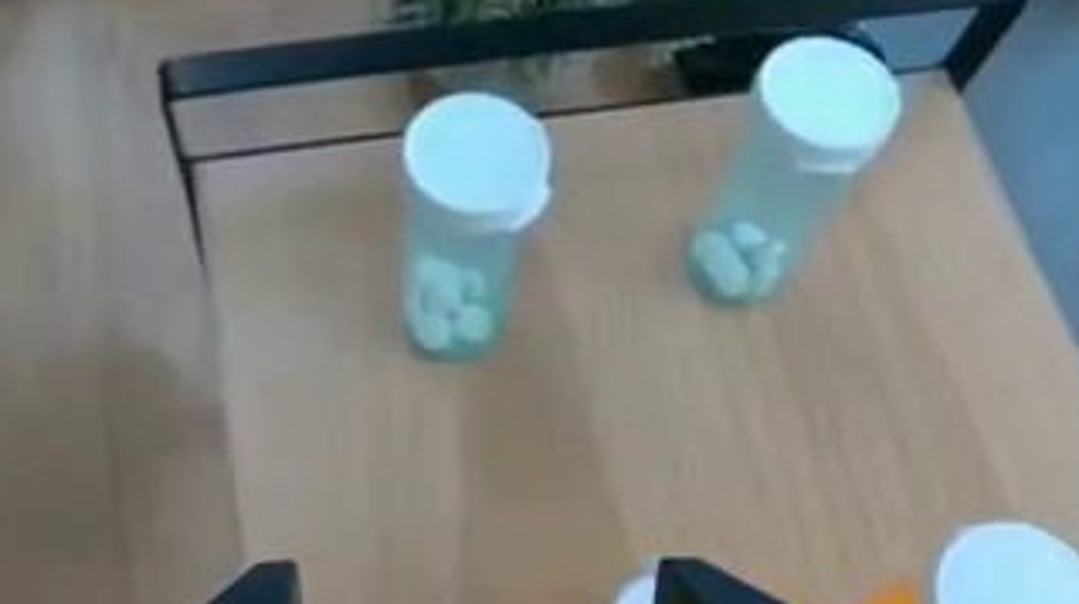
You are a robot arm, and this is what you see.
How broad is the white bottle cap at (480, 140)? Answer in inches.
1.0 inches.

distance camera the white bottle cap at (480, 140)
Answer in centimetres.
19.6 centimetres.

